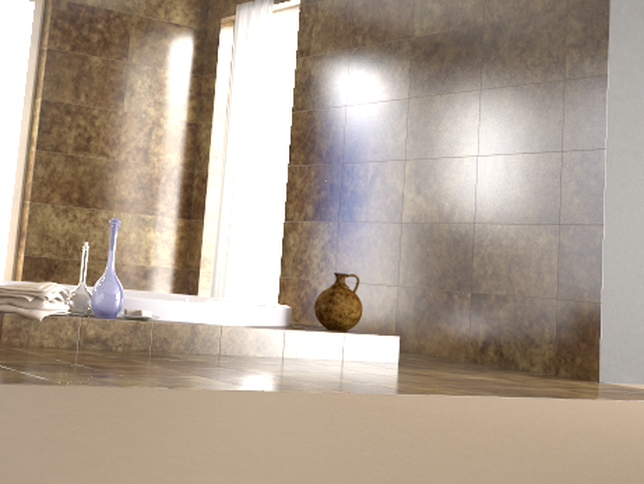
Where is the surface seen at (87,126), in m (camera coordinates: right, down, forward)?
(-1.65, -0.80, 8.36)

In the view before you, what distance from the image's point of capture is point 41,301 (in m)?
4.76

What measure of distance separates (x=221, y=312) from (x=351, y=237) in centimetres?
202

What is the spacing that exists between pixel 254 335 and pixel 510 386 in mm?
1131

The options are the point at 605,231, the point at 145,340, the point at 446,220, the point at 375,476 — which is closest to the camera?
the point at 375,476

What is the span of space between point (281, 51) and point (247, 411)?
234 inches

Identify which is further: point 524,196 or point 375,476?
point 524,196

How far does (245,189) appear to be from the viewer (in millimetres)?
8241

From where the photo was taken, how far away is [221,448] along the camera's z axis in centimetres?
250

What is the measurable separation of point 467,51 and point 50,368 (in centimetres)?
351

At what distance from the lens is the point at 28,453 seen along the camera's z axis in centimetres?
219

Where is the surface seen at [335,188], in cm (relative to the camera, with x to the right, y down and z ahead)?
(8, -34, 749)

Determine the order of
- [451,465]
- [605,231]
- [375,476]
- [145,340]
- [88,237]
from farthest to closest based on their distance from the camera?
1. [88,237]
2. [605,231]
3. [145,340]
4. [451,465]
5. [375,476]

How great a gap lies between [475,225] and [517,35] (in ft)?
3.35

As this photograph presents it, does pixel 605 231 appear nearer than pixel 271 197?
Yes

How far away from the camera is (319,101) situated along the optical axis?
7.70 meters

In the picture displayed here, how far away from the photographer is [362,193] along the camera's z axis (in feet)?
23.9

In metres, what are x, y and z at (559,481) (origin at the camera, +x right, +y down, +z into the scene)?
(0.46, 0.45, 2.49)

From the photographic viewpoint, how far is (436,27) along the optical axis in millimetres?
6841

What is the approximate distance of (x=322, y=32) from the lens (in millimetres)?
7731

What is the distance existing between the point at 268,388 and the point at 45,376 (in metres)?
0.72

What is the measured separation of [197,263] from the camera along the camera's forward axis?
8.74 m

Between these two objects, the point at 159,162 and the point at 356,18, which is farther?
the point at 159,162
